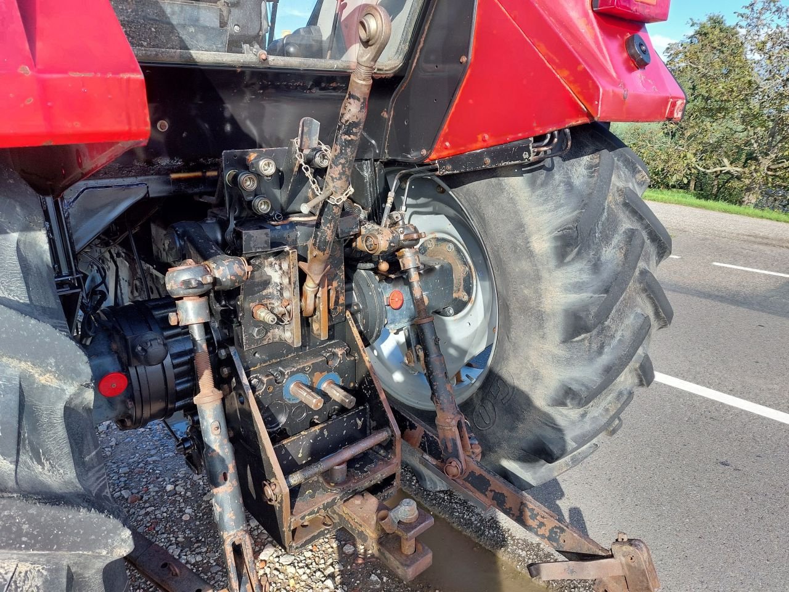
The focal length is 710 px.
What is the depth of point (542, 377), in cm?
216.7
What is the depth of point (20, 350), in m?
1.322
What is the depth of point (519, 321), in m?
2.165
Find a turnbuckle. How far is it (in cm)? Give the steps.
Location: (439, 378)
Opposite edges: (405, 248), (463, 474)
Apparent span = √((463 − 405)² + (474 − 248)²) = 233 px
True span ≈ 72.1 cm
Depth = focal length × true span / apparent span = 710 × 72.1 / 233 = 219.7 cm
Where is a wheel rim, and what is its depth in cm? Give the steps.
Location: (457, 327)
Opposite edges: (433, 408), (450, 192)
Apparent span = √((450 − 433)² + (408 − 192)²) = 217 px
True span ≈ 79.4 cm
Depth = focal length × true span / apparent span = 710 × 79.4 / 217 = 259.8 cm
